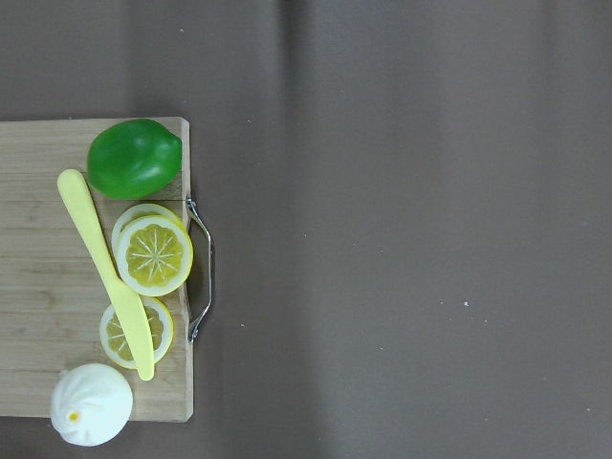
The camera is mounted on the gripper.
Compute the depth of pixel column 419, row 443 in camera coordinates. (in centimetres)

34.8 centimetres

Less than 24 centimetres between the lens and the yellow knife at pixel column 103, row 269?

nope

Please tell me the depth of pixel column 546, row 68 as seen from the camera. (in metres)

0.336 metres

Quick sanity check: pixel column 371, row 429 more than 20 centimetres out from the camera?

yep

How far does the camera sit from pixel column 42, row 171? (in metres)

0.351 metres

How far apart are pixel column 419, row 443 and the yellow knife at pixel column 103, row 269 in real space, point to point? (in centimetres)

28.1 centimetres

